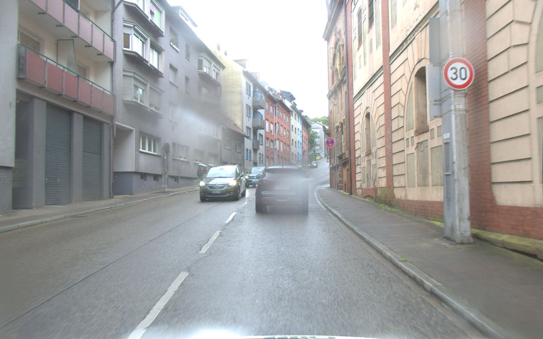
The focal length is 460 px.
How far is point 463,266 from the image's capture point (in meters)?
6.56

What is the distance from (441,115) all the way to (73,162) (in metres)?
16.5

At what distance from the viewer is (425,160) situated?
491 inches

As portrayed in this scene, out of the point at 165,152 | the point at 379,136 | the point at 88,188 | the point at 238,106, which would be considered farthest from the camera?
the point at 238,106

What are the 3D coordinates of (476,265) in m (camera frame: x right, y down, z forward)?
(2.95, 1.38, 6.72)

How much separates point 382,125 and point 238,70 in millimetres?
42310

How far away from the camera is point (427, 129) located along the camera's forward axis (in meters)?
12.1

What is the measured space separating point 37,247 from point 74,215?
6691 mm

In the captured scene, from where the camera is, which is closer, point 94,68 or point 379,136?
point 379,136

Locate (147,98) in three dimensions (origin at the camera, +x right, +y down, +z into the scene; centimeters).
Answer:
(-797, -406, 2835)

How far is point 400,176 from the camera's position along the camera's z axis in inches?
586

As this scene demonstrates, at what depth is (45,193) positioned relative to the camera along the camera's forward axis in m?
17.8

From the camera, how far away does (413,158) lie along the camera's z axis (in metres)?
13.5

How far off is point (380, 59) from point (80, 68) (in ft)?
48.9

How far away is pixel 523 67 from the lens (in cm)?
755

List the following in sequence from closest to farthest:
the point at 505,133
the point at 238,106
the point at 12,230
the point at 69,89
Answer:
the point at 505,133, the point at 12,230, the point at 69,89, the point at 238,106

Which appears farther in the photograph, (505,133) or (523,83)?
(505,133)

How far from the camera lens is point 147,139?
30040mm

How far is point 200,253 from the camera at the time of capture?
8.08m

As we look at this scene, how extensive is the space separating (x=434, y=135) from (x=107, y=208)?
1375 cm

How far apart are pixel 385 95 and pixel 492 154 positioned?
830cm

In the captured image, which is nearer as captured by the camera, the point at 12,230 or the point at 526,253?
the point at 526,253

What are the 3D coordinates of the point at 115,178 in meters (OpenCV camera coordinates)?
(-9.62, 0.68, 27.36)
